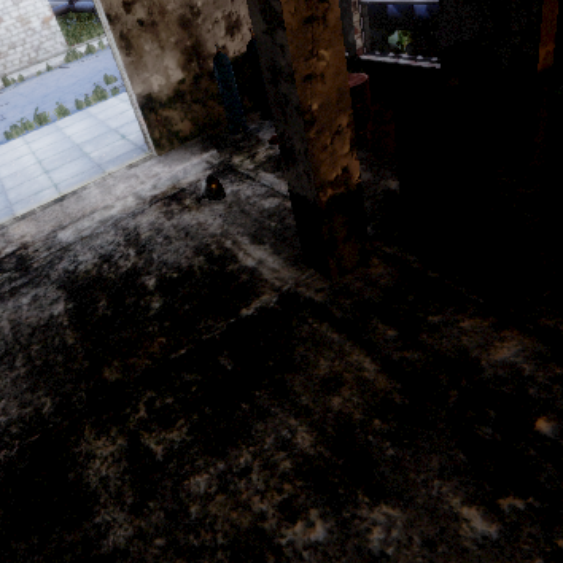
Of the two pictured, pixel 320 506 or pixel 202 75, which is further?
pixel 202 75

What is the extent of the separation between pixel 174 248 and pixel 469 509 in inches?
188

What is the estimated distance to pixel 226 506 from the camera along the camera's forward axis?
3.96 m

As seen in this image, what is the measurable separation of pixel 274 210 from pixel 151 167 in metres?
3.48

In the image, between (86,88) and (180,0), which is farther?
(86,88)

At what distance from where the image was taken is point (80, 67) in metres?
19.8

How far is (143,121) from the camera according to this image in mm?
9463

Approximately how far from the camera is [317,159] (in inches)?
193

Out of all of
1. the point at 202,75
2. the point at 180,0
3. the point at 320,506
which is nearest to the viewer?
the point at 320,506

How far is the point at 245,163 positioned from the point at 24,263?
4041 millimetres

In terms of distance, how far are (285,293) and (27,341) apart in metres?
3.28

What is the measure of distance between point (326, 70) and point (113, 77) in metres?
13.9

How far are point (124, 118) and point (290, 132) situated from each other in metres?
9.38

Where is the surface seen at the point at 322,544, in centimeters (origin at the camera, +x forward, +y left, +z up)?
(364, -25, -181)

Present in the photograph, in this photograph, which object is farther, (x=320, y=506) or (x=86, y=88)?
(x=86, y=88)

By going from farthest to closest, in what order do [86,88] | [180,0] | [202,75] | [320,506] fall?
[86,88] > [202,75] > [180,0] > [320,506]

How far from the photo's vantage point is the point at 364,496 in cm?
386

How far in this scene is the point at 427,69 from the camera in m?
7.59

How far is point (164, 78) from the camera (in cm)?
930

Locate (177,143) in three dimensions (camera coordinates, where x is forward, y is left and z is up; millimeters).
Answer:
(10017, 2148, 2790)

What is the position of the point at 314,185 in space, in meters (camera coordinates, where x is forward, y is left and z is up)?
(5.04, -0.29, 0.95)

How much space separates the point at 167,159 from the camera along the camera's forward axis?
9.66m

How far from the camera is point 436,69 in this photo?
745cm
